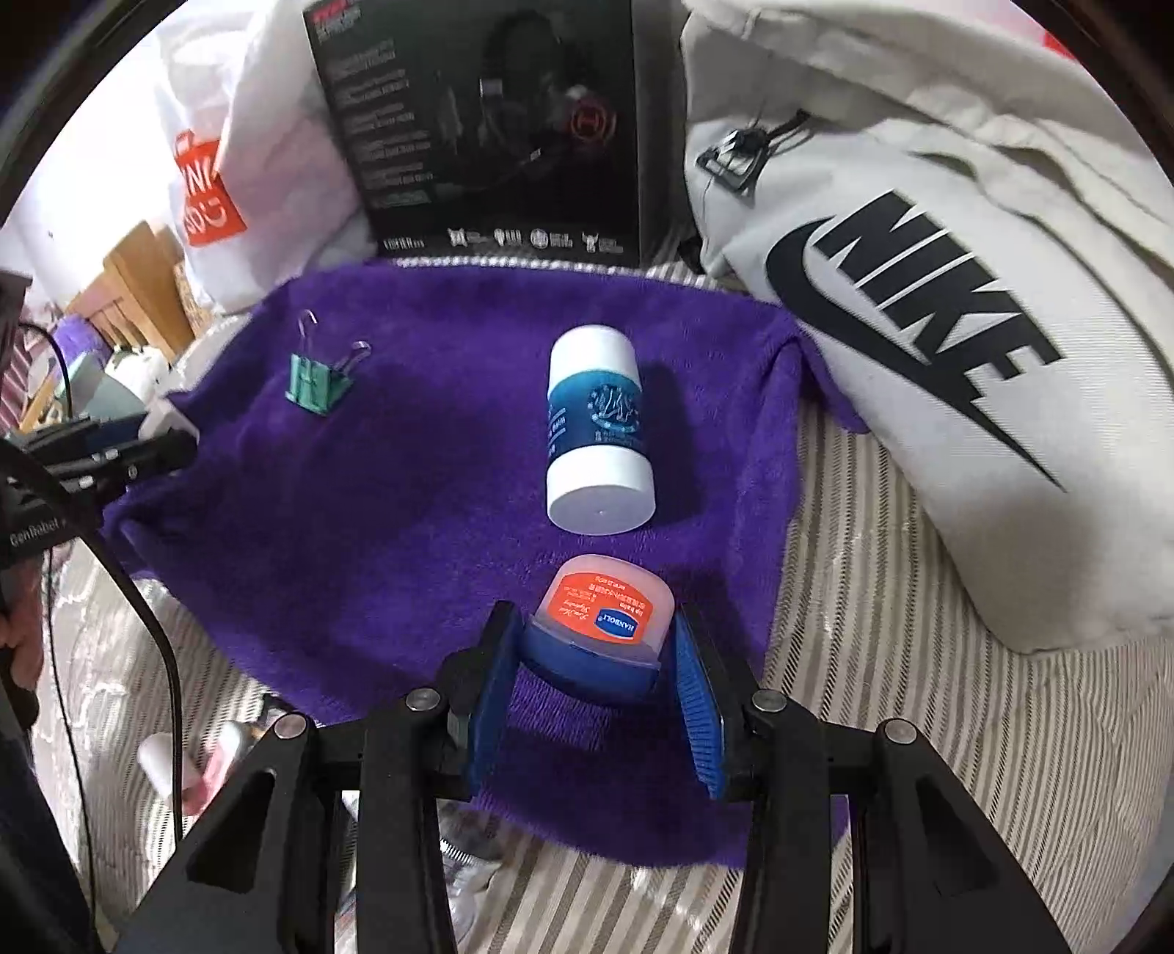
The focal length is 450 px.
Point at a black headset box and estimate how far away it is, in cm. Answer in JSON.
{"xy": [486, 124], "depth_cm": 18.2}
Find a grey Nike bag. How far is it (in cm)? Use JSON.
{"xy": [947, 276], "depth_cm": 9.6}
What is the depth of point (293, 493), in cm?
18.1
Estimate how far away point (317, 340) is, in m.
0.233
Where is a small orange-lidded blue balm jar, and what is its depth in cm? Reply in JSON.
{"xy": [596, 630], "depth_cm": 10.3}
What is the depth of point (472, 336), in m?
0.217
